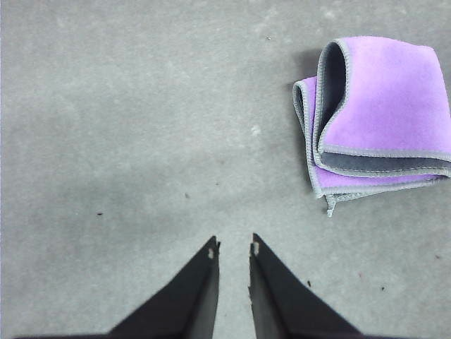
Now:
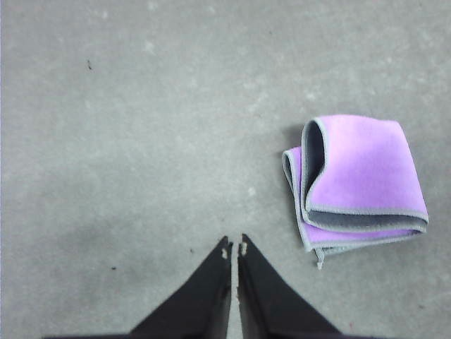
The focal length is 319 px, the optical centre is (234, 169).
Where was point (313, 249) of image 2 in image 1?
[324, 195]
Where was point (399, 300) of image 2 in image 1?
[415, 250]
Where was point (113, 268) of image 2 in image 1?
[99, 214]
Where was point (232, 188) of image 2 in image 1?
[233, 126]
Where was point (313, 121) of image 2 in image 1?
[334, 44]
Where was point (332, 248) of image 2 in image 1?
[345, 195]
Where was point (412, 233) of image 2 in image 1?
[437, 178]
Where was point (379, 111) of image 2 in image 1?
[409, 34]
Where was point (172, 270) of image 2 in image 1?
[165, 217]
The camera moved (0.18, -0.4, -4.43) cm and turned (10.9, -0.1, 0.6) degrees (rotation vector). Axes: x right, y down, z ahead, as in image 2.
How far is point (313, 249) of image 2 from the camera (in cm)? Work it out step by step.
In image 1: (324, 195)
Lens distortion: small
Corrected for the turn = (324, 195) rotated by (-10.9, 0.1, -0.6) degrees = (328, 257)
Shift in x = 328 - 313 = 15 px
Pixels from centre = 328 - 234 = 94 px
Depth = (focal length * move right - pixels from centre * move ahead) / shift = (319 * 0.18 - 94 * (-4.43)) / 15 = (57.42 - (-416.42)) / 15 = 473.84 / 15 = 31.6 cm
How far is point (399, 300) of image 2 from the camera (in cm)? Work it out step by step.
In image 1: (415, 250)
Lens distortion: small
Corrected for the turn = (415, 250) rotated by (-10.9, 0.1, -0.6) degrees = (430, 317)
Shift in x = 430 - 399 = 31 px
Pixels from centre = 430 - 234 = 196 px
Depth = (focal length * move right - pixels from centre * move ahead) / shift = (319 * 0.18 - 196 * (-4.43)) / 31 = (57.42 - (-868.28)) / 31 = 925.7 / 31 = 29.9 cm
